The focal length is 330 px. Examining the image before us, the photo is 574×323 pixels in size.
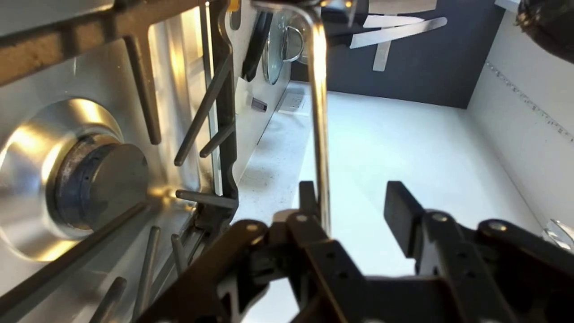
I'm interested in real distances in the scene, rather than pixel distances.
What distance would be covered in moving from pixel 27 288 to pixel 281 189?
47.0 cm

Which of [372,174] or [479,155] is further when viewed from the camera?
[479,155]

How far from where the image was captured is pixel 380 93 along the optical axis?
3.181ft

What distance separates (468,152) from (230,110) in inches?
25.27

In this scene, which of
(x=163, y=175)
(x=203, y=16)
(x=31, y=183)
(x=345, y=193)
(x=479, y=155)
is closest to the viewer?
(x=31, y=183)

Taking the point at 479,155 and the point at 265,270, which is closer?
the point at 265,270

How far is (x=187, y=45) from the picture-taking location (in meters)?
0.304

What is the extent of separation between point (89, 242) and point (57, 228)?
0.073 meters

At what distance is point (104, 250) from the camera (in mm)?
276

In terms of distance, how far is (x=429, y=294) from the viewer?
0.292ft

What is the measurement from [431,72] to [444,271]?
3.062 feet

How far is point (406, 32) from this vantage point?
0.865m

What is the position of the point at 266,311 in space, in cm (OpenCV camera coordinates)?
(-2.8, 17.9, 39.7)

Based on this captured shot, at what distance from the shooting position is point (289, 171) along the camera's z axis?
24.98 inches

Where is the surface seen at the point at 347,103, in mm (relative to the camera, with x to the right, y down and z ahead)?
(162, -165, 926)

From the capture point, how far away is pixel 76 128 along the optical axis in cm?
21.8

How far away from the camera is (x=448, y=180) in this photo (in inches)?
26.42

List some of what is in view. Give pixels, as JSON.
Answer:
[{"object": "handle", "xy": [320, 117]}]
